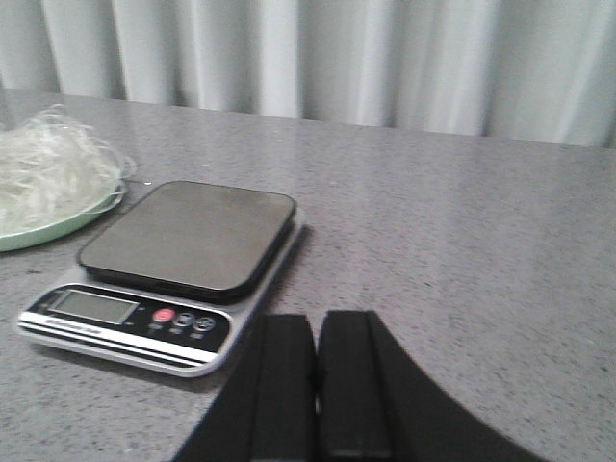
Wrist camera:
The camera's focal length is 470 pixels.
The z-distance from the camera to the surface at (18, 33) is 82.3 cm.
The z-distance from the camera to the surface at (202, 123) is 70.6 cm.
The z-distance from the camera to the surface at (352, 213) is 47.7 cm.
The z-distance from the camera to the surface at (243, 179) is 54.2 cm.
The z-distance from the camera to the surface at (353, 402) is 8.1 cm.
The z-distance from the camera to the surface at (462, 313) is 34.9 cm.
